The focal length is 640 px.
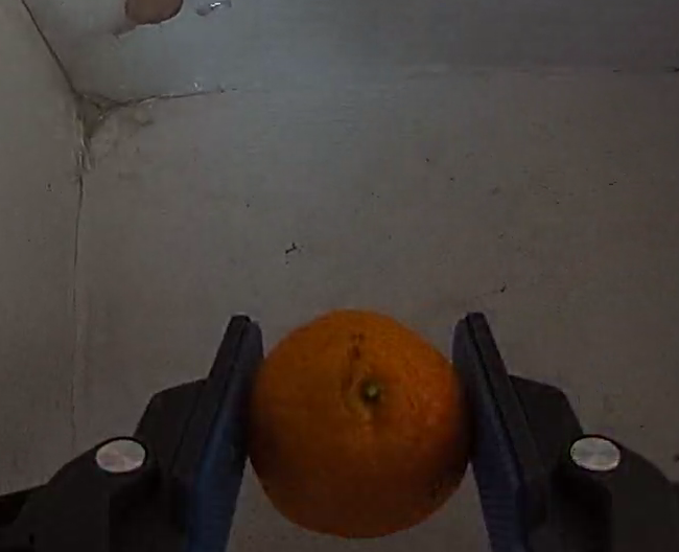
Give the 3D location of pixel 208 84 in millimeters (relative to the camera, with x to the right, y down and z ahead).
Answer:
(-45, -64, 208)

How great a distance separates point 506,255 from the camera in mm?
197

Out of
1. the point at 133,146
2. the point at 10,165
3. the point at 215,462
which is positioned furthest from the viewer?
the point at 133,146

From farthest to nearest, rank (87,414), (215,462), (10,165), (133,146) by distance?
(133,146), (87,414), (10,165), (215,462)

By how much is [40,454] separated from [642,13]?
0.753 feet

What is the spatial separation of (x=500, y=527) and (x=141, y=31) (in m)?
0.168

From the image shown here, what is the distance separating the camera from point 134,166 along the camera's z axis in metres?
0.206

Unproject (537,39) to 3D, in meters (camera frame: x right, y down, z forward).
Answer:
(0.066, -0.077, 0.197)

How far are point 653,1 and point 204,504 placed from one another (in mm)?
193

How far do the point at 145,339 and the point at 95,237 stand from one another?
0.125 feet

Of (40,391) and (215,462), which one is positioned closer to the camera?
(215,462)

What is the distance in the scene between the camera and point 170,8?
17.4cm

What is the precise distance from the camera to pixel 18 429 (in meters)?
0.154

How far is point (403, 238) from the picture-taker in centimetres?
19.9

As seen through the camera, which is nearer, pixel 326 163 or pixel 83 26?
pixel 83 26

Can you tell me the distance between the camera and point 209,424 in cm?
9.1

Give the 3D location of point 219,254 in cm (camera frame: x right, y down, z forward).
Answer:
(-3.7, -0.6, 19.9)

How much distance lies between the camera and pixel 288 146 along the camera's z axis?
20.7 centimetres

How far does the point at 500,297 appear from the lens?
0.636ft

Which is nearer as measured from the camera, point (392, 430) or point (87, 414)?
point (392, 430)

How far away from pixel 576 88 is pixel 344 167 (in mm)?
88

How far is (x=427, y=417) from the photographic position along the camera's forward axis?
0.097m

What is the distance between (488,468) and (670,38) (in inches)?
6.91
